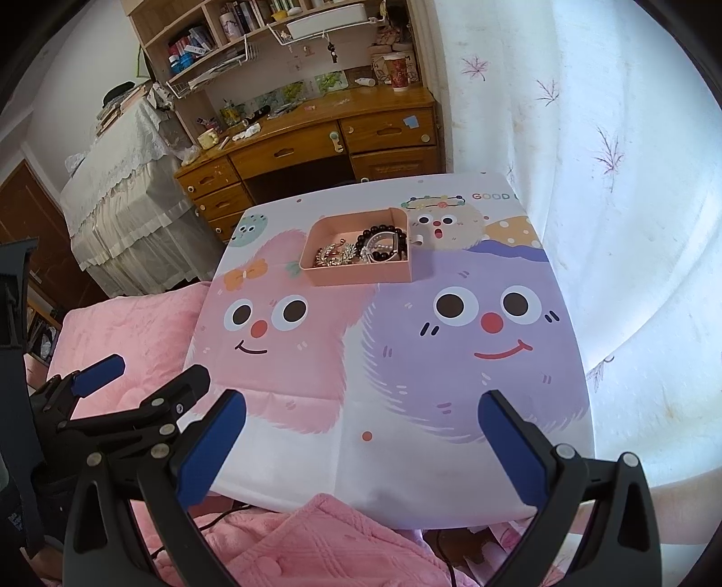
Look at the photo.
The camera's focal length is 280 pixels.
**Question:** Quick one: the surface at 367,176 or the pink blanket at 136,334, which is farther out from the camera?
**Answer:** The surface at 367,176.

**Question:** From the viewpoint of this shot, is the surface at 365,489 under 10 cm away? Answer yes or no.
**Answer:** No.

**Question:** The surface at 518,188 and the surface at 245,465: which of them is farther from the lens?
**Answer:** The surface at 518,188.

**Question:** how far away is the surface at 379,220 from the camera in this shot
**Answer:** 48.8 cm.

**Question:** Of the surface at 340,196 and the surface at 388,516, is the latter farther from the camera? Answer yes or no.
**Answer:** No.

